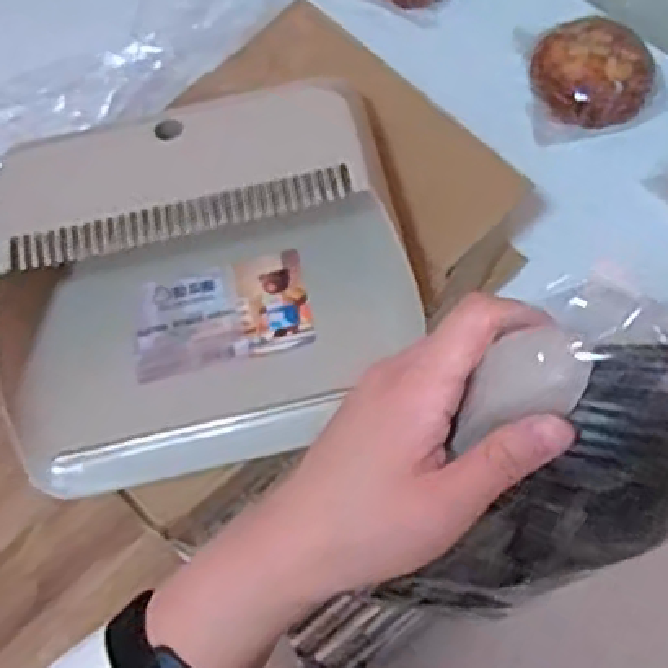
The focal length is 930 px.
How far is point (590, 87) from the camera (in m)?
0.773
